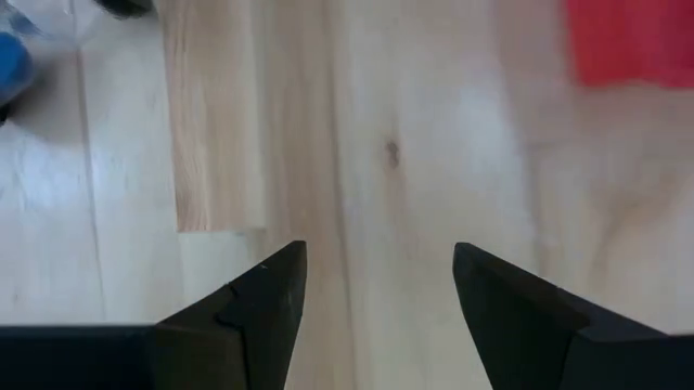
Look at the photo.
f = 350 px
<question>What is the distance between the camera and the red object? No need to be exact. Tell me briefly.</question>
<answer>Approximately 5 inches.</answer>
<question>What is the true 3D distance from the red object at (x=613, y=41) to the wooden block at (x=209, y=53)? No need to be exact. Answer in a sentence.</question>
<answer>It's about 7 inches.</answer>
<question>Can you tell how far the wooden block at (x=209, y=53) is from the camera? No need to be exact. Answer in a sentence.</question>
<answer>The wooden block at (x=209, y=53) sits about 6 inches away.</answer>
